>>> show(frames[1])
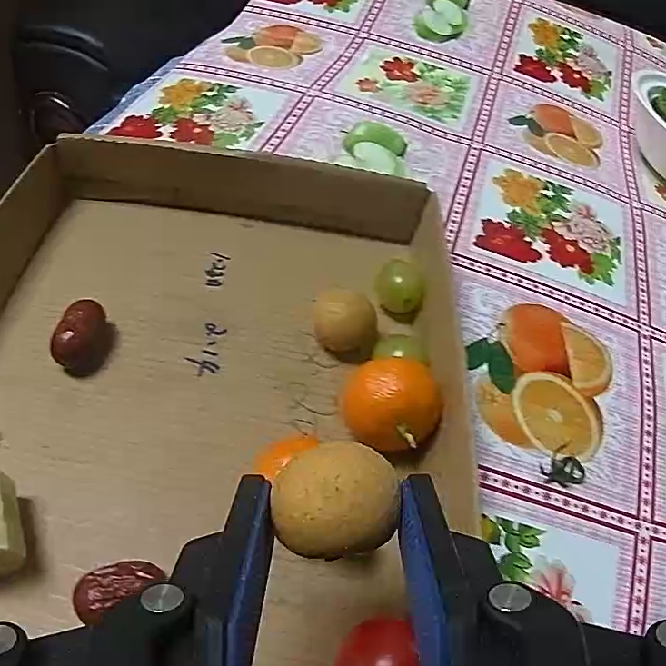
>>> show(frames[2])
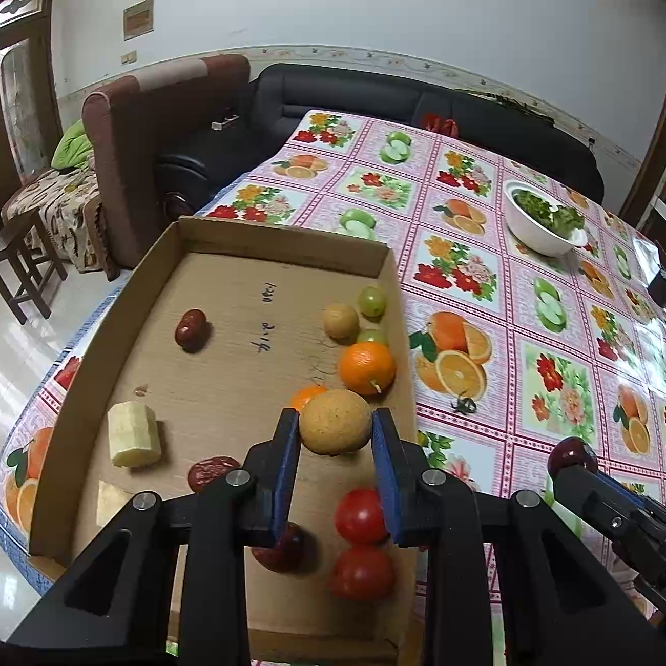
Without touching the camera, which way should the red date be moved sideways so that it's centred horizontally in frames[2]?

Right

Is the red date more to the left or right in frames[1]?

Left

